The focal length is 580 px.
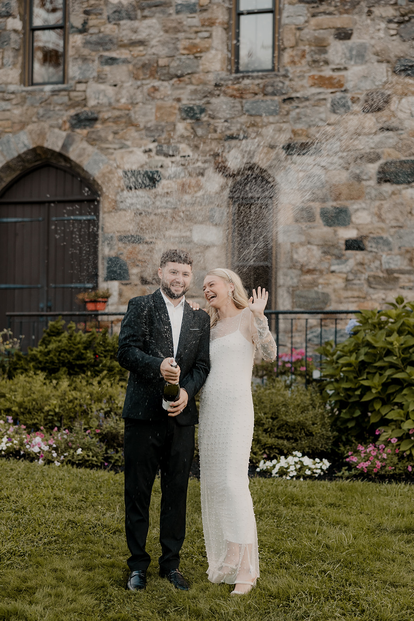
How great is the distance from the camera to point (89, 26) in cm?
821

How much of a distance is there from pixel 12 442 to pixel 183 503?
2.66 m

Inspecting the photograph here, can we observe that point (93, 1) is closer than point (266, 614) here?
No

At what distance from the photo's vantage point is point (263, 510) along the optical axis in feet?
13.0

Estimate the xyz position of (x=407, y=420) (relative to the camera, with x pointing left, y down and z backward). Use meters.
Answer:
(-1.64, 0.90, -4.70)

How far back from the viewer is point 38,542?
11.3 ft

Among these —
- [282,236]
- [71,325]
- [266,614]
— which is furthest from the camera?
[282,236]

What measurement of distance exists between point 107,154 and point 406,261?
435cm

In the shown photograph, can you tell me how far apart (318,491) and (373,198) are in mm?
4534

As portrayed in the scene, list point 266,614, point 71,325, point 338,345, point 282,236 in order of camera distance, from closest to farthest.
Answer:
1. point 266,614
2. point 338,345
3. point 71,325
4. point 282,236

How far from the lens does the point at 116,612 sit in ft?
8.88

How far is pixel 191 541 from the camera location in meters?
3.54

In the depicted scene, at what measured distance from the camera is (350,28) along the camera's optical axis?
762 centimetres

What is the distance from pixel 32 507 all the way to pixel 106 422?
143 centimetres

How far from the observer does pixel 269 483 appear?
14.8 ft

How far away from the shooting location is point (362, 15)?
7598 mm

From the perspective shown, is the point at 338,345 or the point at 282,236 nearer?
the point at 338,345

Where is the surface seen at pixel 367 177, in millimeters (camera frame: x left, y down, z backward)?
(-2112, -1756, -7586)

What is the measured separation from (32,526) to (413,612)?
2251mm

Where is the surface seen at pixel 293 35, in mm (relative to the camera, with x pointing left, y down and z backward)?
(-1169, -3699, -7746)

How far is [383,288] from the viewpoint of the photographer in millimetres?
7539

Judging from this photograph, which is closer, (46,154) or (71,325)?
(71,325)

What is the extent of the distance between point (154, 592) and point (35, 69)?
26.4ft
